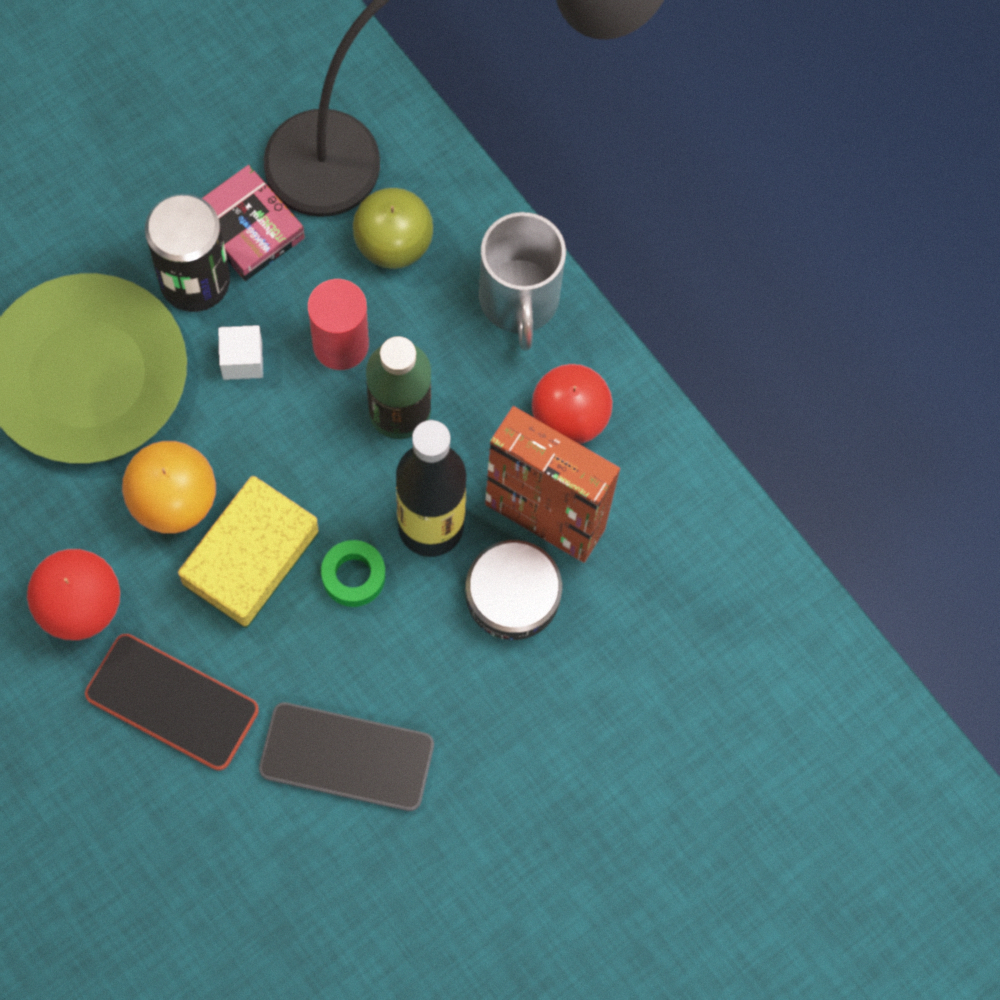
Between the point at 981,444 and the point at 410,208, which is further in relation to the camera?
the point at 981,444

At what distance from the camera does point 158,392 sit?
206.3 centimetres

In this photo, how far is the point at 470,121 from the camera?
2.85m

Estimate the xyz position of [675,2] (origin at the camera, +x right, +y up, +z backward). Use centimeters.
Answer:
(22.7, 64.3, -291.3)

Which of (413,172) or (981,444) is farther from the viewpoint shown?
(981,444)

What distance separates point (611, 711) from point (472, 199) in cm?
51.3

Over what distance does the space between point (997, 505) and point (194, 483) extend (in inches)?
44.61

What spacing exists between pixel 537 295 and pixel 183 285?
32.0cm

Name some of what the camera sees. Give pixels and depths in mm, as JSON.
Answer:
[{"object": "box", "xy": [253, 223], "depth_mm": 2103}]

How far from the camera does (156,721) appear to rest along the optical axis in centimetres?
197.0

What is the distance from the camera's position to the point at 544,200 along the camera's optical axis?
2818 mm

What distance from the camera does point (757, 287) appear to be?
2789mm

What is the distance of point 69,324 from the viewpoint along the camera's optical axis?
2090mm

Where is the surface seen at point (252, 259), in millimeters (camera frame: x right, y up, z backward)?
(-229, 223, -2091)

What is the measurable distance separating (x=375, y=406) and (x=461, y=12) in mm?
1041

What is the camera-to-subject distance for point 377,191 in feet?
6.84

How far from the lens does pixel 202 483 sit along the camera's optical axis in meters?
1.98

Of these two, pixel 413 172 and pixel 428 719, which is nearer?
pixel 428 719
